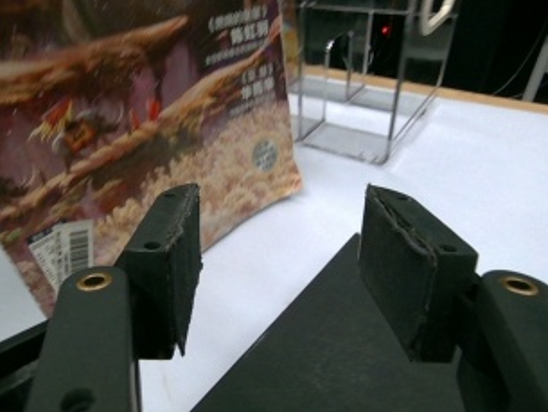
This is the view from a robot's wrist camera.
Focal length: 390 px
<question>Figure out whether the black book at (336, 357) or point (534, 116) is nearer the camera.</question>
<answer>The nearer one is the black book at (336, 357).</answer>
<question>how much deeper in the frame is point (441, 29) than point (178, 35)</question>
<answer>By about 13.3 cm.</answer>
<question>I need to know which of point (500, 51) and point (326, 179) is farther from the camera.</question>
<answer>Probably point (500, 51).</answer>
<question>Could you check if point (486, 241) is closer to the camera than 60 cm? True or false?</question>
<answer>true</answer>
<question>How far off is point (507, 45) from whoever took this picture?</question>
<answer>Looks like 151.3 cm.</answer>
<question>Judging from the image, how far is the black book at (336, 357) from point (534, 116)?</question>
<answer>approx 35.2 cm</answer>
